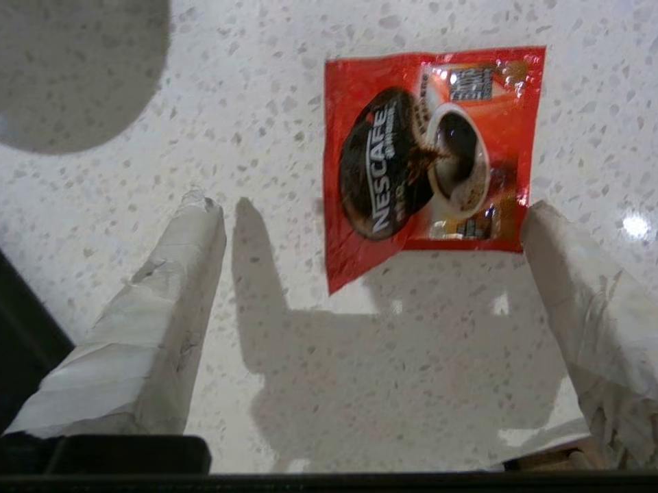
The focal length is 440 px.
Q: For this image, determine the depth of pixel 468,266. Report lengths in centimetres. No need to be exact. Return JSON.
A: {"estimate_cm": 15}
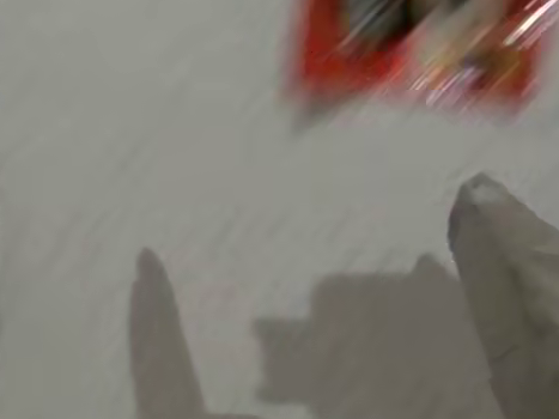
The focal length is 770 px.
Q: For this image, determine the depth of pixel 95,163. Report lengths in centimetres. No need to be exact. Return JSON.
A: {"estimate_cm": 22}
